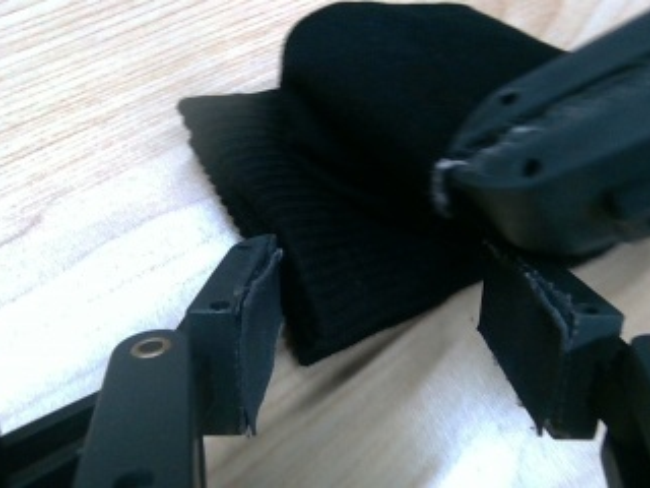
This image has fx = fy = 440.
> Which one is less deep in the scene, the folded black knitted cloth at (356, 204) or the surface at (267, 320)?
The surface at (267, 320).
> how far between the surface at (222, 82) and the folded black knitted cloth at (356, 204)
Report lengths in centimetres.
6.9 cm.
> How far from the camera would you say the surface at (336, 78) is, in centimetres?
9.8 cm.
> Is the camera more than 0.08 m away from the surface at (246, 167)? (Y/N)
Y.
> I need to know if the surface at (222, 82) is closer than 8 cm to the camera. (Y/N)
N.
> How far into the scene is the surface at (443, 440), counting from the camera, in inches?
4.3 in.
